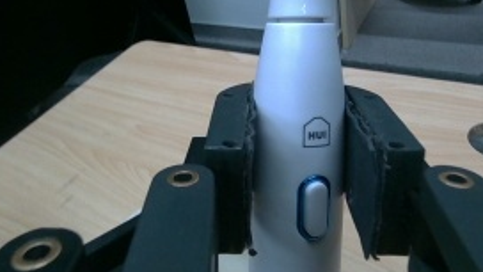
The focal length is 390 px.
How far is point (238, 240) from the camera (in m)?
0.077
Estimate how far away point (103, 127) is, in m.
0.493
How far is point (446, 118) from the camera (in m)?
0.402
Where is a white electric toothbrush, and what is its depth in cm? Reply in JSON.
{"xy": [297, 203], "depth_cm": 9.0}
